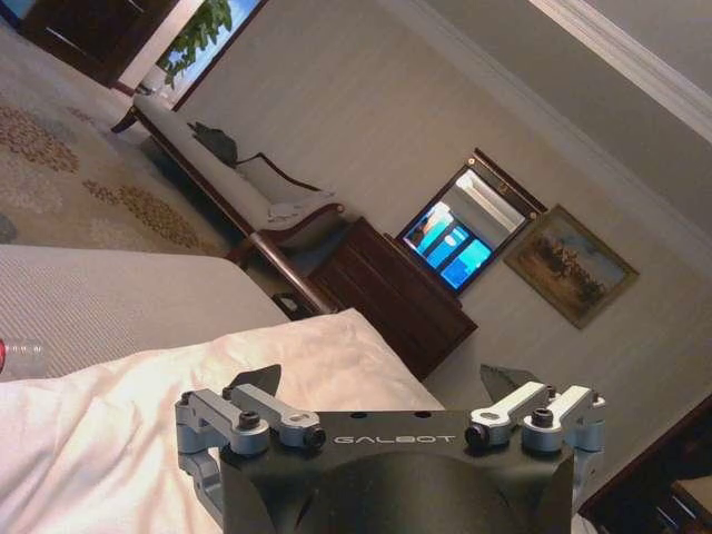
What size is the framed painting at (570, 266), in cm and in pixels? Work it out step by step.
True span ~ 79.5 cm
Edges: (531, 231), (609, 302)
Apparent span = sqrt((609 - 531)**2 + (302 - 231)**2) = 105 px
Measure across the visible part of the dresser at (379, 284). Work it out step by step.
True span ~ 110.2 cm
Edges: (337, 246), (451, 348)
Apparent span = sqrt((451 - 337)**2 + (348 - 246)**2) = 153 px
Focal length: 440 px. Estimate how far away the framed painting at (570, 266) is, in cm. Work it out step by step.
Distance = focal length * true span / apparent span = 440 * 79.5 / 105 = 333.1 cm
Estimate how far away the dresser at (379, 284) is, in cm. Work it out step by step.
Distance = focal length * true span / apparent span = 440 * 110.2 / 153 = 316.9 cm
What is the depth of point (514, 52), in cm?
310.9
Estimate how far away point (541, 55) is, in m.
2.889
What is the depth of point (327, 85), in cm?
377.4
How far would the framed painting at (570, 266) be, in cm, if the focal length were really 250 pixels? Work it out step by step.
Distance = focal length * true span / apparent span = 250 * 79.5 / 105 = 189.3 cm
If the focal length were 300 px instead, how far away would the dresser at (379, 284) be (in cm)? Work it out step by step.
Distance = focal length * true span / apparent span = 300 * 110.2 / 153 = 216.1 cm
